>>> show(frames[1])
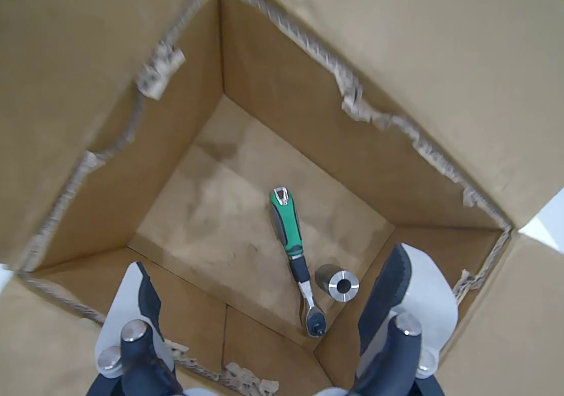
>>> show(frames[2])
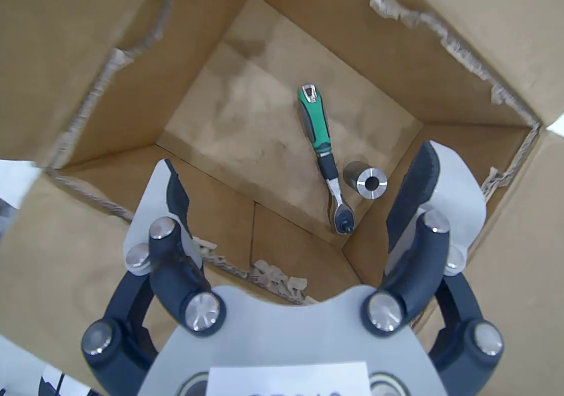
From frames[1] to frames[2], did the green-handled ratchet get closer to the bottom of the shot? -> No
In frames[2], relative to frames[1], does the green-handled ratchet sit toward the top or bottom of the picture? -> Top
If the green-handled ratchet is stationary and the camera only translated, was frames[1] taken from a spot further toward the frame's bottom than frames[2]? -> No
